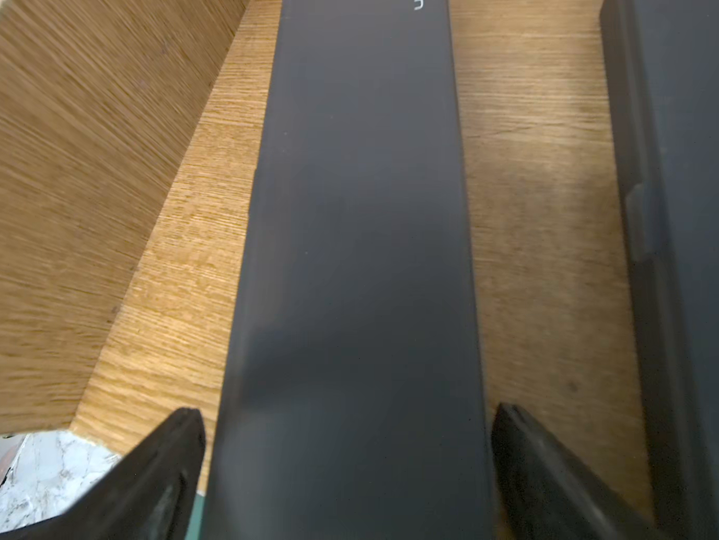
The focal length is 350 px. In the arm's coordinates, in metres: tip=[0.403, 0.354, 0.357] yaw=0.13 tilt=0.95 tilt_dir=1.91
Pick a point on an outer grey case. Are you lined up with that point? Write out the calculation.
Outer grey case: at (352, 451)
Going straight down, the gripper lands at: (352, 426)
Error right in the image ≈ 0.004 m
Error up in the image ≈ -0.005 m
Image right, in the arm's axes = (cos(yaw), sin(yaw)) = (cos(0.13), sin(0.13)) = (0.992, 0.130)
Image up, in the arm's axes = (-sin(yaw), cos(yaw)) = (-0.130, 0.992)
Move = error right · image right + error up · image up = 0.004 · (0.992, 0.130) + (-0.005) · (-0.130, 0.992) = (0.005, -0.004) m
New position = tip + move = (0.403, 0.354) + (0.005, -0.004) = (0.408, 0.350) m
Distance to move = √(0.005² + (-0.004)²) = 0.006 m
Lined up (within 0.02 m)? 0.006 < 0.02, so yes
